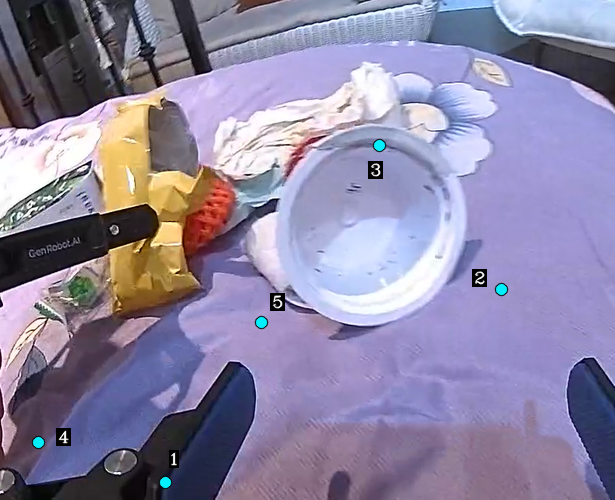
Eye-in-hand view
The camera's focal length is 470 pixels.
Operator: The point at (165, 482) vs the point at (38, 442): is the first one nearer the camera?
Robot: yes
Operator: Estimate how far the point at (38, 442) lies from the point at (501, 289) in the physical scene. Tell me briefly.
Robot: I'd say 10.4 inches.
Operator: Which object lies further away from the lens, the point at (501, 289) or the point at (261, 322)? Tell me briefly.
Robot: The point at (261, 322) is the more distant one.
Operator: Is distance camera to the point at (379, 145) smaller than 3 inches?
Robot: no
